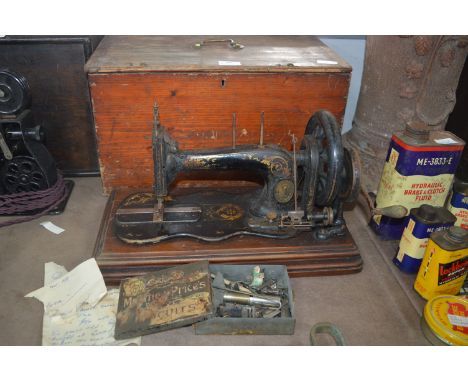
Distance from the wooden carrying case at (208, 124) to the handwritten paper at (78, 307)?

0.392m

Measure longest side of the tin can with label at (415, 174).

close to 0.199m

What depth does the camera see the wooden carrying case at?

Estimated at 1.130m.

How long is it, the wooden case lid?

Best guess, 0.461m.

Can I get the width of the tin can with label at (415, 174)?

It measures about 0.116m.

